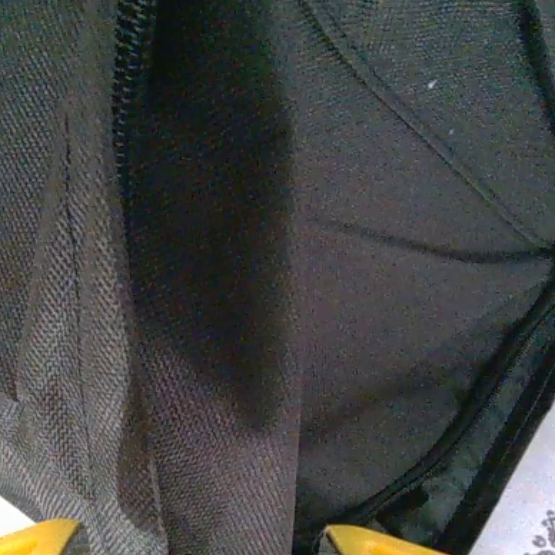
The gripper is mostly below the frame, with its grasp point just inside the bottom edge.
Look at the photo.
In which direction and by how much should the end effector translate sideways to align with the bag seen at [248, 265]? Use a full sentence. Laterally, the bag seen at [248, 265] lies away from the gripper tips by 0.9 centimeters right.
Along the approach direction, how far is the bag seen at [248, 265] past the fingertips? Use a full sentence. In the gripper's forward direction, the gap from the tips to the bag seen at [248, 265] measures 4.8 centimeters.
